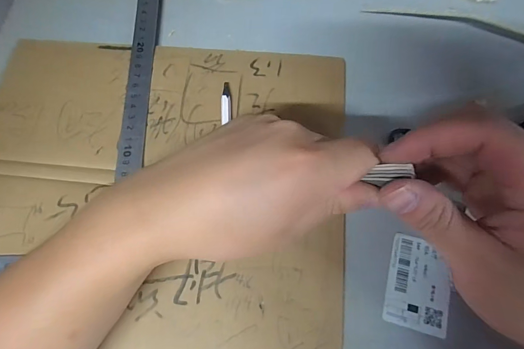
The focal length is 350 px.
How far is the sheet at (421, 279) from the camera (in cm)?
23.3
